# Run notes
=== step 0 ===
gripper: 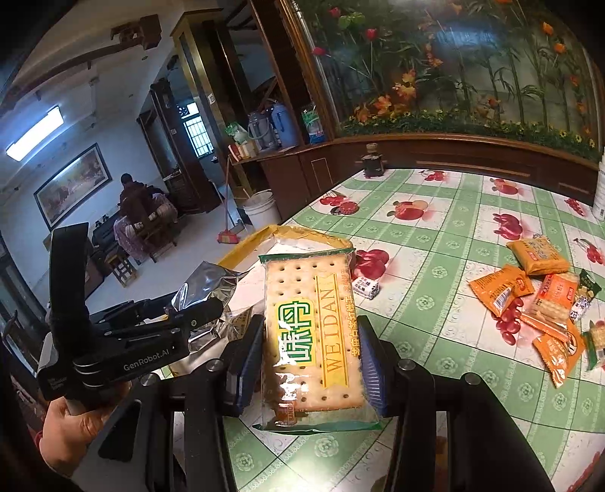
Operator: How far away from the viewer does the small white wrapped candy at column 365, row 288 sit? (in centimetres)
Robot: 27.8
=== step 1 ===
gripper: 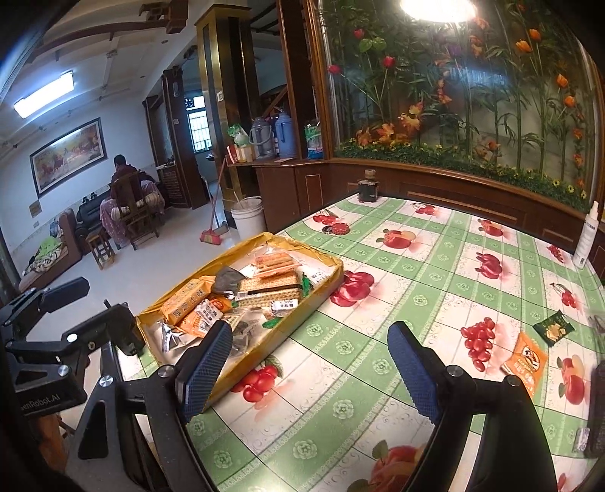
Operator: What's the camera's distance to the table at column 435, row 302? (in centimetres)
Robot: 29.7
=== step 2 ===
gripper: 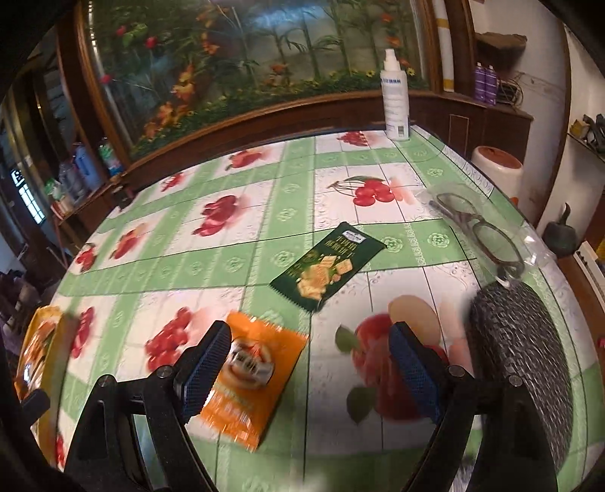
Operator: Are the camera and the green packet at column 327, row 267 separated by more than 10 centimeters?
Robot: yes
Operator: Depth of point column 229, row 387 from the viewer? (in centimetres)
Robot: 12.8
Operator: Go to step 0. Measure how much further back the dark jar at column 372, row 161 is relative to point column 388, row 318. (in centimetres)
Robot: 33.3
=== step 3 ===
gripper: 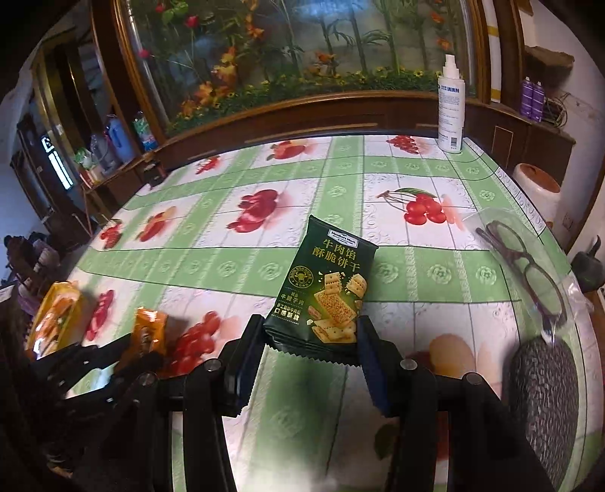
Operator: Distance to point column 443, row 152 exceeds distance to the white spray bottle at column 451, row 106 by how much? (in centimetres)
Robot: 6.2
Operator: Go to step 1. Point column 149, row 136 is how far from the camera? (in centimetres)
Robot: 343.2
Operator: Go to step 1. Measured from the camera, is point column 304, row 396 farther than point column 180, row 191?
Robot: no
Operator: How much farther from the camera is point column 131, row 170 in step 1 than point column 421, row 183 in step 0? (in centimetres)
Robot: 163.2
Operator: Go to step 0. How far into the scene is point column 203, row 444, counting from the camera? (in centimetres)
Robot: 4.0
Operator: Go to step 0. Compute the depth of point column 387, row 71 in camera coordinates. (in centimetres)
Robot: 89.4
